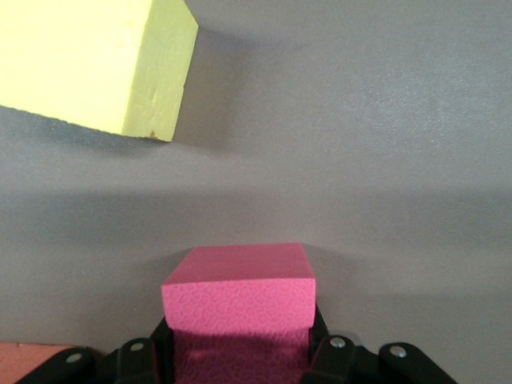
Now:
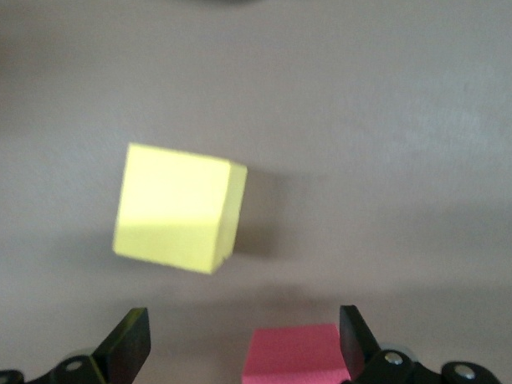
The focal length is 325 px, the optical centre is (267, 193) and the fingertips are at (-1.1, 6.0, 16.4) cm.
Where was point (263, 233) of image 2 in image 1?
[215, 121]
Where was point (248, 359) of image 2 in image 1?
[178, 269]
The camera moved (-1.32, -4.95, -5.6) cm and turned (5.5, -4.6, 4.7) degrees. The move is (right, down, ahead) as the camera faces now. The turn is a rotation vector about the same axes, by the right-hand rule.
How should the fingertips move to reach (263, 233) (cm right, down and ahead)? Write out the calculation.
In image 1: (215, 121)
Lens distortion: small
Without the rotation = (215, 121) rotated by (-5.5, 4.6, -4.7) degrees = (238, 157)
Parallax in y = 157 - 233 = -76 px
Pixels from centre = 157 - 193 = -36 px
Depth = (focal length × move down - pixels from centre × move ahead) / parallax = (325 × (-4.95) - (-36) × (-5.6)) / (-76) = (-1608.75 - 201.6) / (-76) = -1810.35 / (-76) = 23.8 cm
Right of the camera = (x - centre x) × depth / focal length = (263 - 267) × 23.8 / 325 = -0.3 cm
Down from the camera = (y - centre y) × depth / focal length = (233 - 193) × 23.8 / 325 = 2.9 cm
From the fingertips = (right, down, depth) - fingertips = (-0.3, 2.9, 23.8) - (-1.1, 6.0, 16.4) = (0.8, -3.1, 7.4) cm
Is that point where the fingertips would close? no
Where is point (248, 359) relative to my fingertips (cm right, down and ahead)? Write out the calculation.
In image 1: (178, 269)
Lens distortion: small
Without the rotation = (178, 269) rotated by (-5.5, 4.6, -4.7) degrees = (211, 307)
Parallax in y = 307 - 359 = -52 px
Pixels from centre = 307 - 193 = 114 px
Depth = (focal length × move down - pixels from centre × move ahead) / parallax = (325 × (-4.95) - 114 × (-5.6)) / (-52) = (-1608.75 - (-638.4)) / (-52) = -970.35 / (-52) = 18.7 cm
Right of the camera = (x - centre x) × depth / focal length = (248 - 267) × 18.7 / 325 = -1.1 cm
Down from the camera = (y - centre y) × depth / focal length = (359 - 193) × 18.7 / 325 = 9.6 cm
From the fingertips = (right, down, depth) - fingertips = (-1.1, 9.6, 18.7) - (-1.1, 6.0, 16.4) = (0.0, 3.6, 2.3) cm
Is that point where the fingertips would close? no
